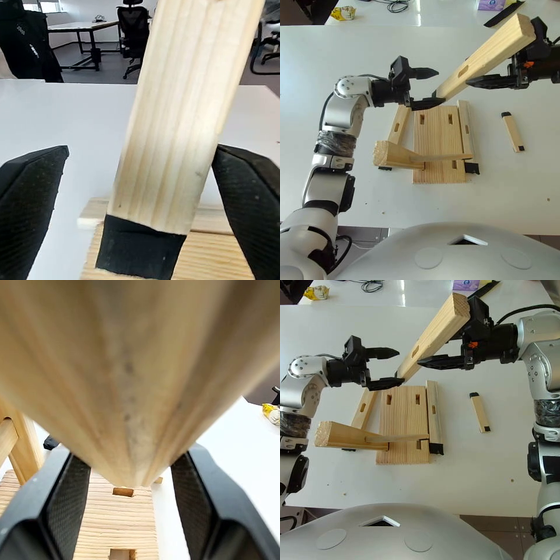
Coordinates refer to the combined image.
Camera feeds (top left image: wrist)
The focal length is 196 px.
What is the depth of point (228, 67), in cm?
8.8
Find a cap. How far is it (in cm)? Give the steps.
Location: (135, 247)
Endpoints: (100, 240), (176, 261)
Size in the image = sqrt((176 - 100)^2 + (261 - 240)^2) = 79 px
Real size: about 3.8 cm
Distance from the camera = focal length * real size / size in the image = 196 * 3.8 / 79 = 9.4 cm
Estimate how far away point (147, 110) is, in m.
0.092
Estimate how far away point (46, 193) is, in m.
0.079
